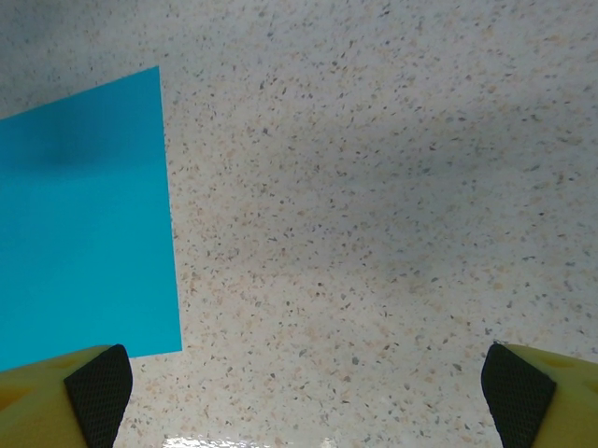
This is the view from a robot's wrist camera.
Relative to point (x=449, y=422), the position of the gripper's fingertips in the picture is higher.
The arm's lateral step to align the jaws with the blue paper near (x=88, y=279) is 145 millimeters to the left.
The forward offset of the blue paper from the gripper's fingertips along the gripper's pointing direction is 135 millimeters.
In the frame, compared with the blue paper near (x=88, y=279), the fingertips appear lower.
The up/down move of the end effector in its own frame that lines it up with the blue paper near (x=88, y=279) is 67 millimeters down.
